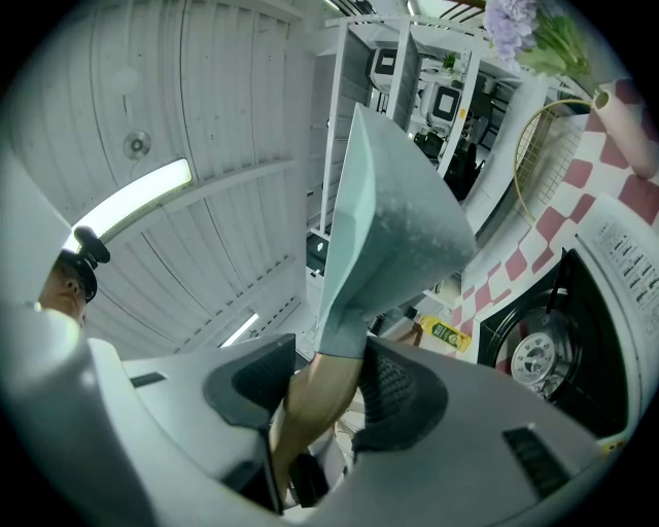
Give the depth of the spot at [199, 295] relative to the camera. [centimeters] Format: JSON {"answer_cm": 181.1}
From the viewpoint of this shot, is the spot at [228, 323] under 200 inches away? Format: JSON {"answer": true}
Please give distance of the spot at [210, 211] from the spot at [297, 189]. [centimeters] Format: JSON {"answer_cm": 128.4}
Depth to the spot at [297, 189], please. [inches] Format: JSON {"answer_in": 89.3}
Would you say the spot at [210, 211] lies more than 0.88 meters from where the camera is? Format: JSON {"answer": true}
